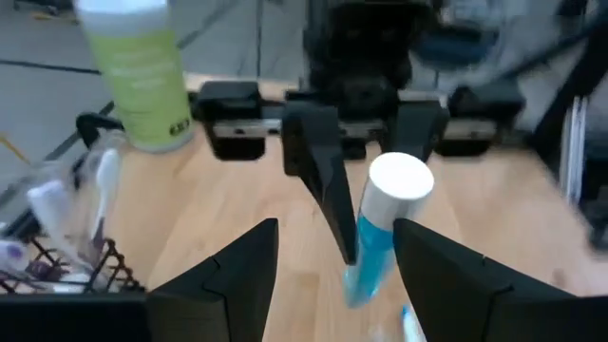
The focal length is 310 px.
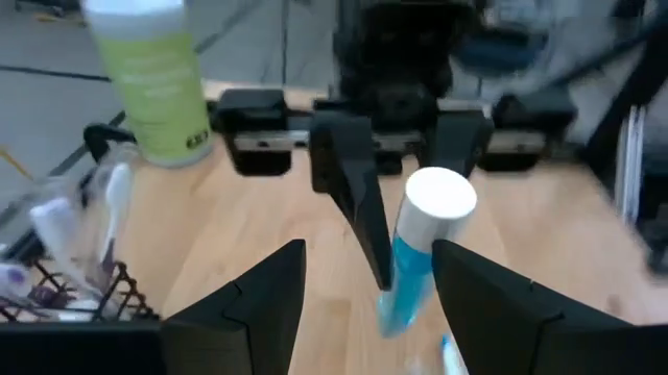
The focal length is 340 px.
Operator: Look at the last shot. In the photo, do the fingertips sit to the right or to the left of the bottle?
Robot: right
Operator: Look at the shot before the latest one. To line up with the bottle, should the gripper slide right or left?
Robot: left
